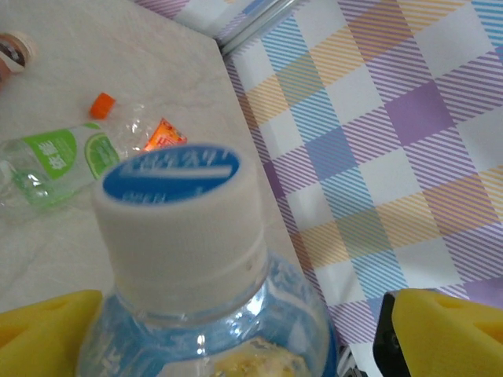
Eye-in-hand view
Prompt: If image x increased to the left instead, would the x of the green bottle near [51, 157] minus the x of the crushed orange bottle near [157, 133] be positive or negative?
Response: positive

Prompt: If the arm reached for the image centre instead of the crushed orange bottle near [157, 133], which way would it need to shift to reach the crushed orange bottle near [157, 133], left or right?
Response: left

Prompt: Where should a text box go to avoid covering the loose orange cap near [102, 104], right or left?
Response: right

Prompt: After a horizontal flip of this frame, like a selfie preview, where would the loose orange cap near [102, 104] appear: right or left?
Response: right

